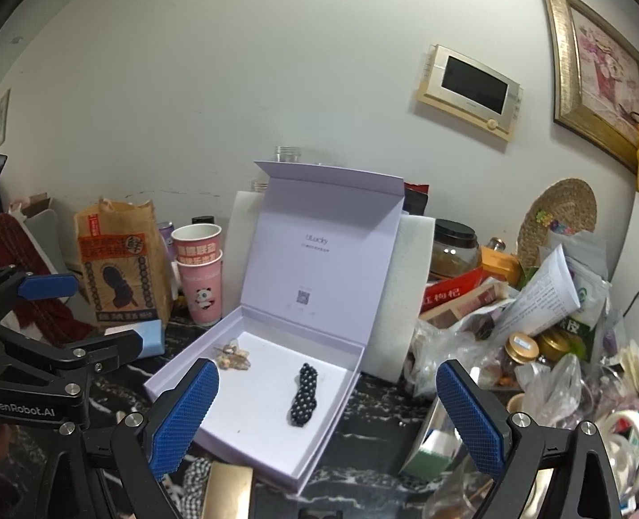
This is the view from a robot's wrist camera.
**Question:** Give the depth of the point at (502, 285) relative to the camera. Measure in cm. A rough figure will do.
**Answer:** ~33 centimeters

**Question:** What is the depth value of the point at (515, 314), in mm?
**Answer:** ~357 millimeters

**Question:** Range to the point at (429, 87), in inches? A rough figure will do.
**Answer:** ~18 inches

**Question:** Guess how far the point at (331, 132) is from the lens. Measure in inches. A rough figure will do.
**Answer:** ~22 inches

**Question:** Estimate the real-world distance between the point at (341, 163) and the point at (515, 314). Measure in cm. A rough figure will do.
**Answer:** ~46 centimeters

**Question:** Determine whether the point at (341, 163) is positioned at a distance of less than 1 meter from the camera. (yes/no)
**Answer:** yes

